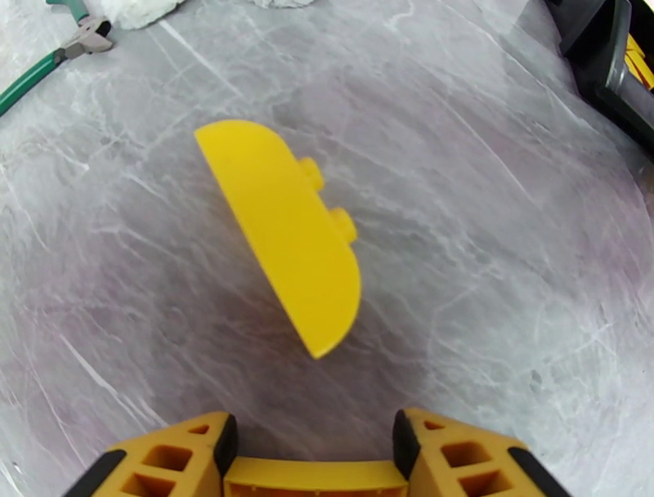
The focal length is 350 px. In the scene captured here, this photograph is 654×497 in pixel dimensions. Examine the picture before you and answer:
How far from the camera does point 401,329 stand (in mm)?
104

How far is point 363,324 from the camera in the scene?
0.339ft

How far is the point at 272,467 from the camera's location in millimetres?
78

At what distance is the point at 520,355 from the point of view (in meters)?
0.103

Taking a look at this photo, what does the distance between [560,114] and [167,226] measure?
0.623 feet

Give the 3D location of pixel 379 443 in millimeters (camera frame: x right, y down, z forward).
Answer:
(20, 59, 95)

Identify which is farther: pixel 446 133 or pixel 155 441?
pixel 446 133

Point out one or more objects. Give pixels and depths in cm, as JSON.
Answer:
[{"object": "yellow lego", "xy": [286, 237], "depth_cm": 7.6}]

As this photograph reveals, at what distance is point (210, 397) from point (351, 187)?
0.082 metres

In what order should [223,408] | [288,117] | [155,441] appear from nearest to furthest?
[155,441] → [223,408] → [288,117]

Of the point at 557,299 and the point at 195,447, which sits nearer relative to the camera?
the point at 195,447

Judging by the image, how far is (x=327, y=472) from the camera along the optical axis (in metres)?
0.077

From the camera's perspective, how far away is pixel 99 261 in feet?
0.337

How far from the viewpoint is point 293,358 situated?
10.0cm

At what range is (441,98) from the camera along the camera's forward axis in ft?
0.408

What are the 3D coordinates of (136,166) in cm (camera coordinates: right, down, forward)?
(-6.7, -3.3, 11.1)

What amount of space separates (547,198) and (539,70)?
0.087m

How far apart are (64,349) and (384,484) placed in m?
0.114
